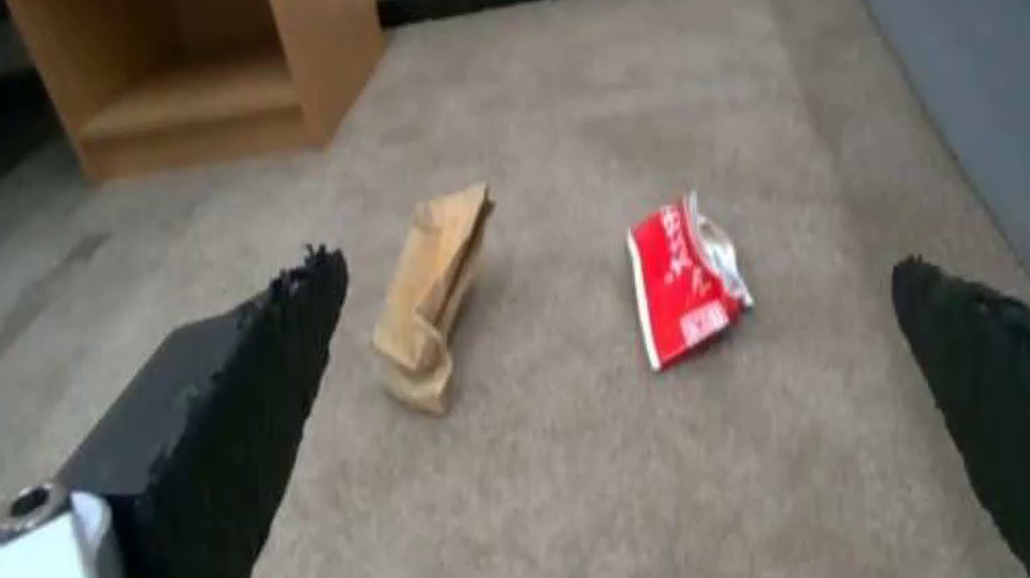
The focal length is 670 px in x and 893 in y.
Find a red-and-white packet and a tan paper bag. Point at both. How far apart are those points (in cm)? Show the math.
Red-and-white packet: pixel (690, 288), depth ≈ 60.7 cm
Tan paper bag: pixel (438, 260), depth ≈ 61.3 cm
Offset across the image ≈ 23.0 cm
Depth offset = 61.3 - 60.7 = 0.6 cm
Total distance = sqrt(offset across the image^2 + depth offset^2) = sqrt(23.0^2 + 0.6^2) = 23.0 cm
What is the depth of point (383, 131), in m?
1.02
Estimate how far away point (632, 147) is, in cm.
84.8
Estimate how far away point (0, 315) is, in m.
0.84
